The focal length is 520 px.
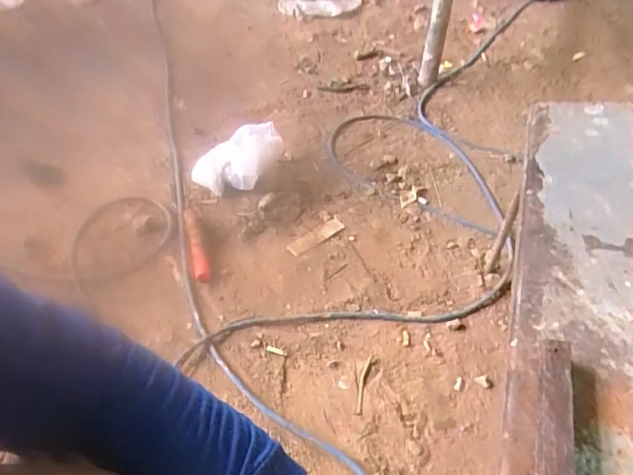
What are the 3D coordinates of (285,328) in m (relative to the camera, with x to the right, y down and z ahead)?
(-0.052, 0.153, 0.875)

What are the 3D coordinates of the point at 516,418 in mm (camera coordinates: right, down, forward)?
(172, 155, 448)

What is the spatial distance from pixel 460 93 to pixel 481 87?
0.201 feet

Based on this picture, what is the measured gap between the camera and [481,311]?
36.21 inches

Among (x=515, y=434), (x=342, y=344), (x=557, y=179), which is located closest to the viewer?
(x=515, y=434)

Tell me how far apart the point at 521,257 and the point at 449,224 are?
49.0 cm

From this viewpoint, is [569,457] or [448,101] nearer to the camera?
[569,457]

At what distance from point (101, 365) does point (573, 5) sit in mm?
2015

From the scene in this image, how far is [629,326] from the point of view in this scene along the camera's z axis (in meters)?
0.500

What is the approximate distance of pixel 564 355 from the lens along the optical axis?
456mm

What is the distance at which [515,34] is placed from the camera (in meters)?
1.736

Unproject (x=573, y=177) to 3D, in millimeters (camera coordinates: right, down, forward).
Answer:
(332, -78, 674)

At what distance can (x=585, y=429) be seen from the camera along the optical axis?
43.5cm

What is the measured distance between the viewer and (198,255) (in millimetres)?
982

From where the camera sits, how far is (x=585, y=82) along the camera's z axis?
1.480m

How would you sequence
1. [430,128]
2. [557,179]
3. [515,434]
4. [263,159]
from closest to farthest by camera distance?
[515,434], [557,179], [263,159], [430,128]

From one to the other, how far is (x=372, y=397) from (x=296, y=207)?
419 mm

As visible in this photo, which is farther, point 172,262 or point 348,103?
point 348,103

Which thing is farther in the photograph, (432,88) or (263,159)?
(432,88)

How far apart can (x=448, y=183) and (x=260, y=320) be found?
0.560m

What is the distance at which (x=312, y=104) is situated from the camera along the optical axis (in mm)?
1393

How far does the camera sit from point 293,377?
0.825 meters

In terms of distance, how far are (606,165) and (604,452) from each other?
0.398 m
